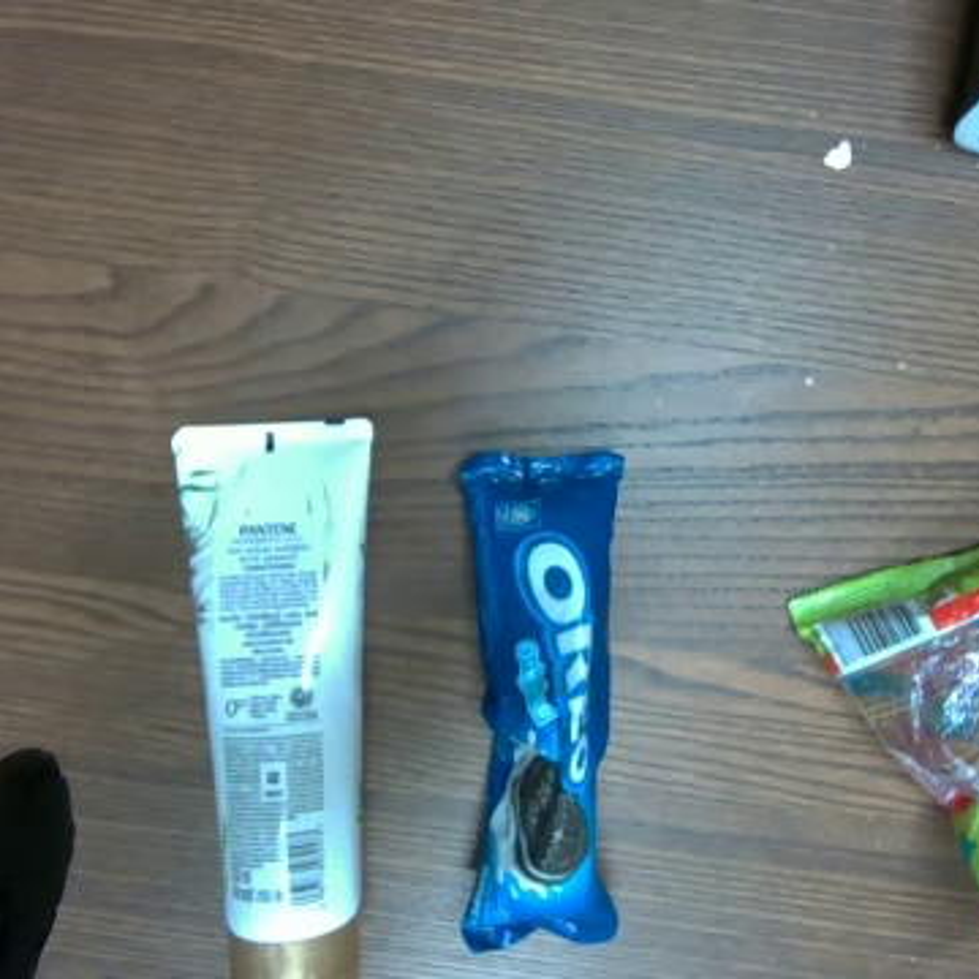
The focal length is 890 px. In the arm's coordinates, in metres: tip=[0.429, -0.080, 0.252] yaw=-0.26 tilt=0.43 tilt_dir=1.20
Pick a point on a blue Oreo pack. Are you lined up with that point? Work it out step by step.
Blue Oreo pack: at (539, 501)
Where the gripper would land: (492, 563)
Offset right in the image ≈ 0.018 m
Offset up in the image ≈ 0.022 m
Image right, in the arm's axes = (cos(yaw), sin(yaw)) = (cos(-0.26), sin(-0.26)) = (0.966, -0.257)
Image up, in the arm's axes = (-sin(yaw), cos(yaw)) = (0.257, 0.966)
Move = offset right × image right + offset up × image up = 0.018 × (0.966, -0.257) + 0.022 × (0.257, 0.966) = (0.023, 0.017) m
Target = tip + move = (0.429, -0.080) + (0.023, 0.017) = (0.452, -0.063) m
Length of the move = √(0.023² + 0.017²) = 0.029 m
Lined up (within 0.02 m)? 0.029 ≥ 0.02, so no
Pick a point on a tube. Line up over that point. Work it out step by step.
Tube: at (276, 477)
Where the gripper would land: (492, 563)
Offset right in the image ≈ -0.083 m
Offset up in the image ≈ 0.031 m
Image right, in the arm's axes = (cos(yaw), sin(yaw)) = (cos(-0.26), sin(-0.26)) = (0.966, -0.257)
Image up, in the arm's axes = (-sin(yaw), cos(yaw)) = (0.257, 0.966)
Move = offset right × image right + offset up × image up = -0.083 × (0.966, -0.257) + 0.031 × (0.257, 0.966) = (-0.072, 0.051) m
Target = tip + move = (0.429, -0.080) + (-0.072, 0.051) = (0.357, -0.029) m
Length of the move = √((-0.072)² + 0.051²) = 0.088 m
Lined up before the move (within 0.02 m)? 0.088 ≥ 0.02, so no
